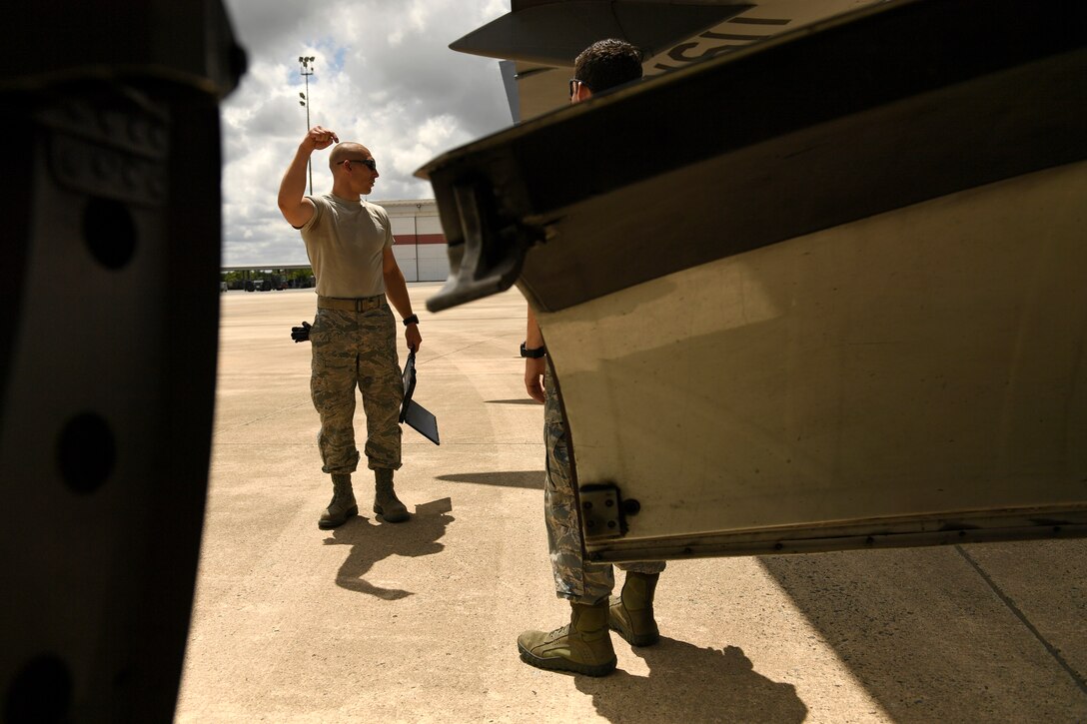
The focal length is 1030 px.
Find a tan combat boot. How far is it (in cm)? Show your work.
Location: (572, 643)
Opposite edges: (521, 654), (609, 635)
Span in pixels = √((609 − 521)² + (654 − 635)²) = 90 px
Physical span ≈ 26.5 cm
Depth = focal length × physical span / span in pixels = 1030 × 26.5 / 90 = 303.3 cm
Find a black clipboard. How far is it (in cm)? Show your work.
Location: (416, 407)
Opposite edges: (408, 354), (435, 443)
Span in pixels = √((435 − 408)² + (443 − 354)²) = 93 px
Physical span ≈ 42.7 cm
Depth = focal length × physical span / span in pixels = 1030 × 42.7 / 93 = 472.9 cm
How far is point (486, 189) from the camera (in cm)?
198.4
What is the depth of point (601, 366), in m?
2.218
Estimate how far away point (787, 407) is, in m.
2.208
